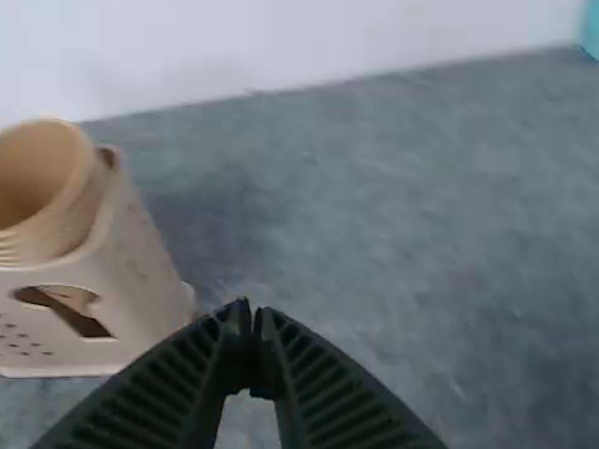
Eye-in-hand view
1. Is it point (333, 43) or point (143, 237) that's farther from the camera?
point (333, 43)
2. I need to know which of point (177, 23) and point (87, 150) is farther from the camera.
point (177, 23)
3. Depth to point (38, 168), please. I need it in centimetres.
approximately 32.0 centimeters
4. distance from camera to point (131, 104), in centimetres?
approximately 57.9 centimeters
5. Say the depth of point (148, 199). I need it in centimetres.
approximately 50.4 centimeters
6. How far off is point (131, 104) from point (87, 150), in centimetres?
approximately 30.7 centimeters
